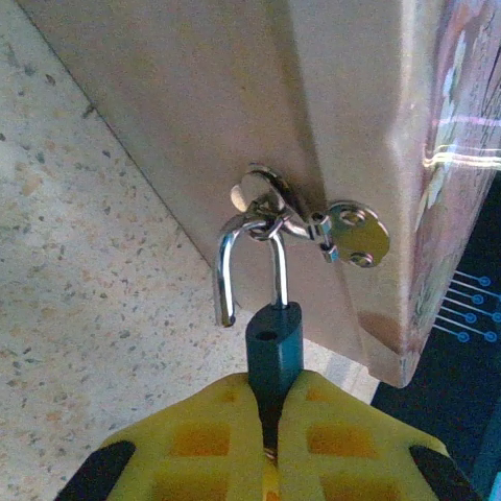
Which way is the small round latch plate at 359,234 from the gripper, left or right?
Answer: right
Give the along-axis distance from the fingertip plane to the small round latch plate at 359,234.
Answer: 0.008 metres
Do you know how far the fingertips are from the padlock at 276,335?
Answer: 0.020 metres
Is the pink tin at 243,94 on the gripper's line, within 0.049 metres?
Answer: no
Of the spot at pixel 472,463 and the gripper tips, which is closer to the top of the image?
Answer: the gripper tips
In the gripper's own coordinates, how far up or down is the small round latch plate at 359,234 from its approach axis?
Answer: 0.038 metres up
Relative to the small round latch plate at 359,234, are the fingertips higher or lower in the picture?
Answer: lower
